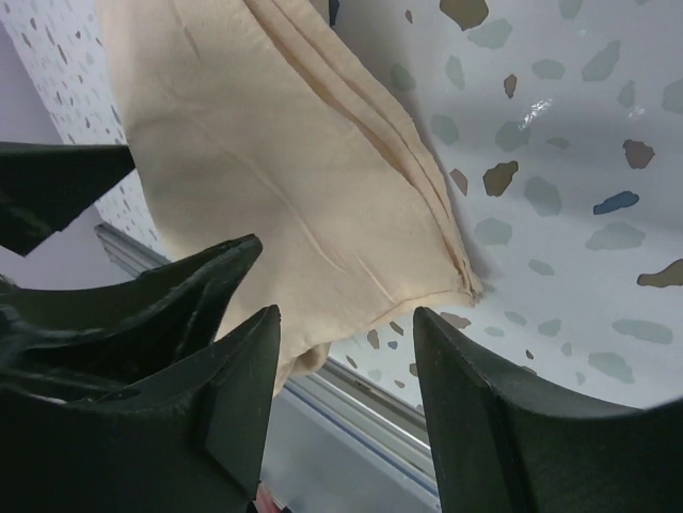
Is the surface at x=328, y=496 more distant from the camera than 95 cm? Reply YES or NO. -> NO
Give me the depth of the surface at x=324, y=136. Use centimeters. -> 19.4 cm
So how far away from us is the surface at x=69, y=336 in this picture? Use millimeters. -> 112 mm
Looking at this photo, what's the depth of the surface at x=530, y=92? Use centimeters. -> 15.7 cm
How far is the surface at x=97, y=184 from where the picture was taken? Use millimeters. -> 219 mm
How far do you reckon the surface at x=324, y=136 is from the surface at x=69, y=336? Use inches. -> 5.1 in
